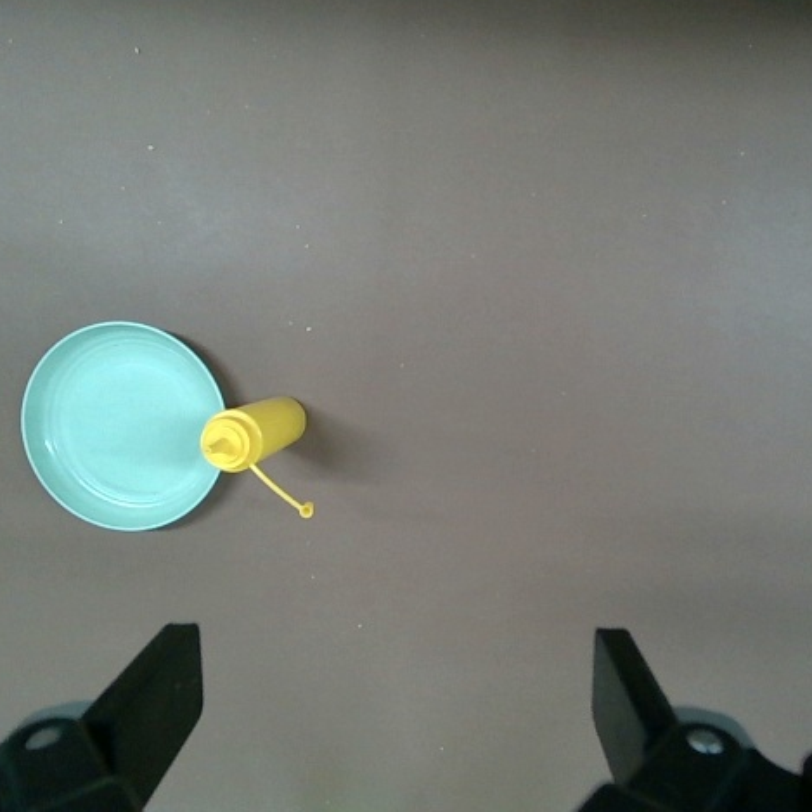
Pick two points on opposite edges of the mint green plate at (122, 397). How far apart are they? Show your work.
Physical size ~ 19.8 cm
Edges: (112, 529), (129, 322)
Size in pixels = sqrt((129 - 112)**2 + (529 - 322)**2) = 208 px
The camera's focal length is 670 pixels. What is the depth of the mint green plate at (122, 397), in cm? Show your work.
Depth = focal length * physical size / size in pixels = 670 * 19.8 / 208 = 63.8 cm
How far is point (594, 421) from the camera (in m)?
0.629
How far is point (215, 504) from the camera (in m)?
0.655
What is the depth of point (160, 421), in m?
0.643
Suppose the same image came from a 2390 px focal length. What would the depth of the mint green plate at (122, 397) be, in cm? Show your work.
Depth = focal length * physical size / size in pixels = 2390 * 19.8 / 208 = 227.5 cm
